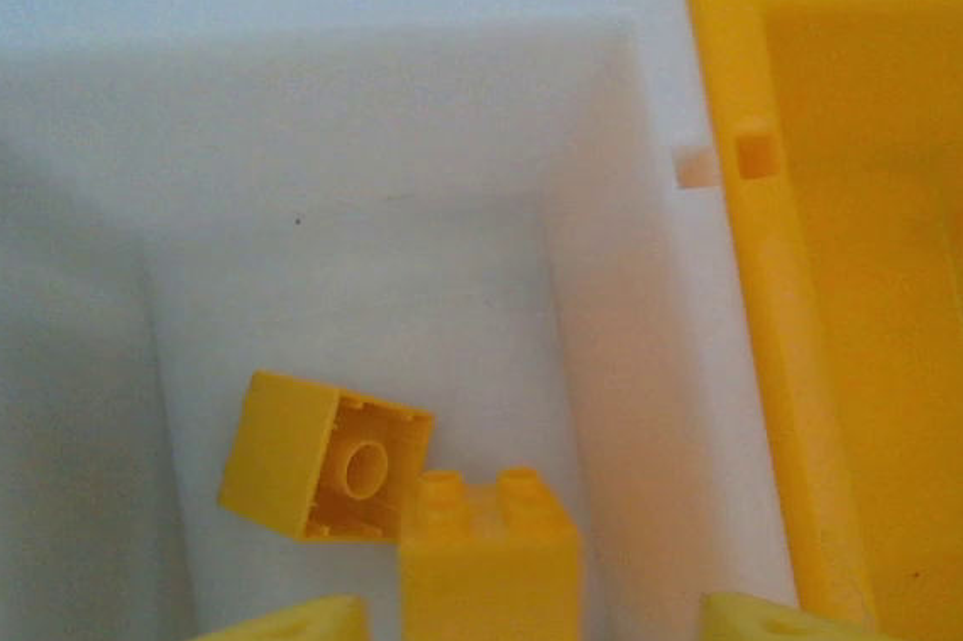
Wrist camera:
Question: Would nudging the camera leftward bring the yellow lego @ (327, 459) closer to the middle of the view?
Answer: yes

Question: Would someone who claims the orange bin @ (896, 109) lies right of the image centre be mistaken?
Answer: no

